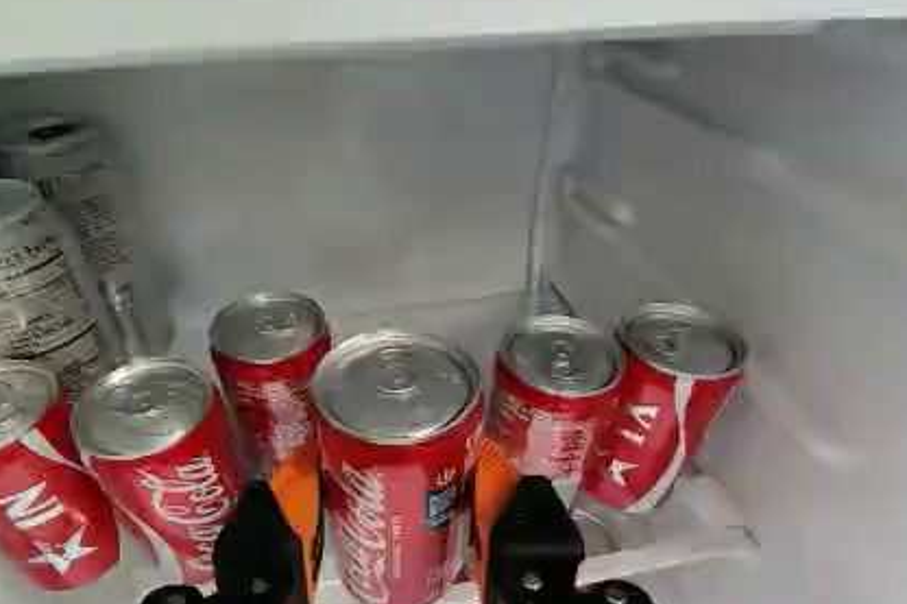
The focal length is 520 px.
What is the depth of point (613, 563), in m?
0.265
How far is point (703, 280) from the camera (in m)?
0.278
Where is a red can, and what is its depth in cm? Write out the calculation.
Position in the image: (382, 544)
Edges: (325, 472), (472, 472)
Span in the image = 472 - 325 = 147 px
Physical span ≈ 4.6 cm
Depth = focal length * physical span / span in the image = 520 * 4.6 / 147 = 16.3 cm
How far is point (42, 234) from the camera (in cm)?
22.2
